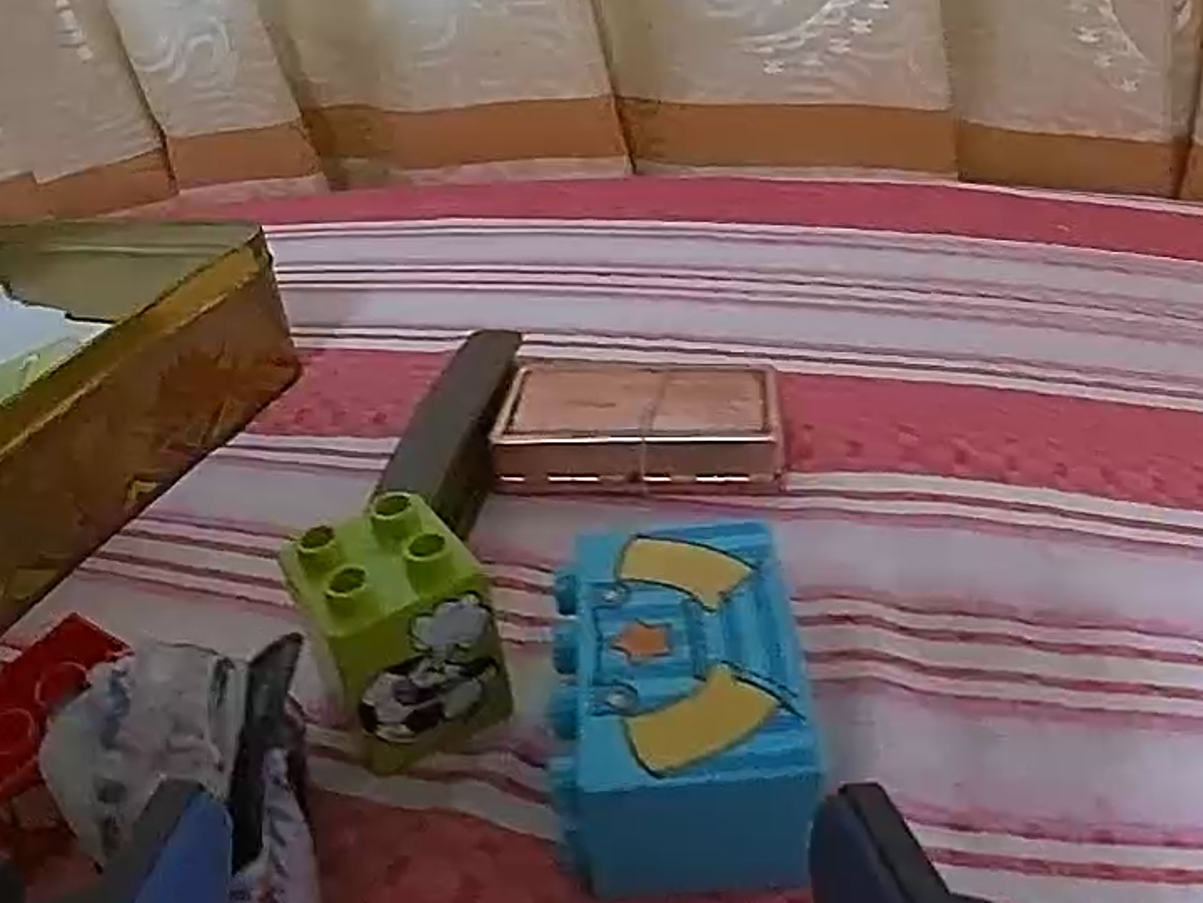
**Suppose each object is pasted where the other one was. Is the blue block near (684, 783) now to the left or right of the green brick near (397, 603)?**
left

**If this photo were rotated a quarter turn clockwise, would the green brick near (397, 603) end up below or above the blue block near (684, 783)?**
above

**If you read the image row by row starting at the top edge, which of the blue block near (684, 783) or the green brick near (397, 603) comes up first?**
the green brick

